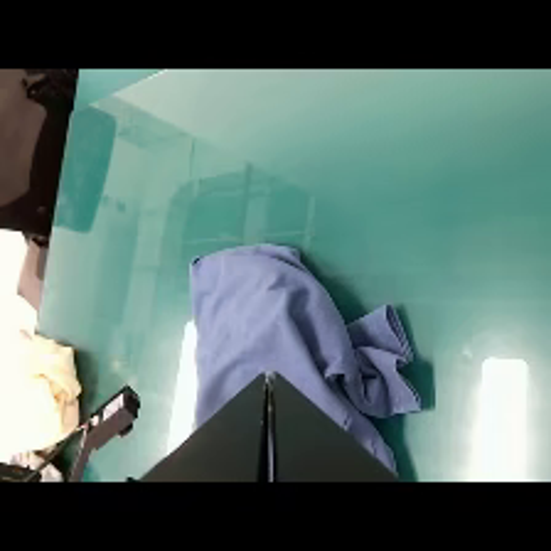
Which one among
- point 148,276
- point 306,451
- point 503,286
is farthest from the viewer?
point 148,276

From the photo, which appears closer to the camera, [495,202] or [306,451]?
[306,451]

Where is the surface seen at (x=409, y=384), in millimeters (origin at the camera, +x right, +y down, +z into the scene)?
(136, 63, 451)

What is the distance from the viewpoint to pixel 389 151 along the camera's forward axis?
51.9 centimetres

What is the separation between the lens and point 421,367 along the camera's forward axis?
0.460 m

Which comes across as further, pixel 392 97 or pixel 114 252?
pixel 114 252

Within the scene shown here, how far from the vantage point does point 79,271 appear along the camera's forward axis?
0.871 m

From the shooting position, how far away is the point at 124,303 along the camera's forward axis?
2.533ft

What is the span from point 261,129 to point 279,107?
31 millimetres

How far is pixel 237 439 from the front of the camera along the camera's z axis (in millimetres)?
121

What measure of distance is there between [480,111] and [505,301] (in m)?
0.162

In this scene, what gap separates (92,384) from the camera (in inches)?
31.23

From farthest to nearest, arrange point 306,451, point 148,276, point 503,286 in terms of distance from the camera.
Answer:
point 148,276 → point 503,286 → point 306,451

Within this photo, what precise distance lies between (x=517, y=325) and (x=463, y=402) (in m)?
0.070

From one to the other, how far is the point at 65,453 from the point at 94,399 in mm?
97

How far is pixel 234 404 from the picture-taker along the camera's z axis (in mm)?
142

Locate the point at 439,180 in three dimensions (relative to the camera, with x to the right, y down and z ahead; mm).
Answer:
(170, -107, 480)

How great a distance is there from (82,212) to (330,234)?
49.0 centimetres

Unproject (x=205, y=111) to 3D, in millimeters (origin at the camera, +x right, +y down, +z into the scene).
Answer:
(-43, -249, 721)

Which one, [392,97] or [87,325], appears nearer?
[392,97]

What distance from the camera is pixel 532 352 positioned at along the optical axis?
0.406 metres

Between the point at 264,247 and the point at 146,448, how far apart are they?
0.296 metres

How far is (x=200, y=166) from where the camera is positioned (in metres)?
0.710
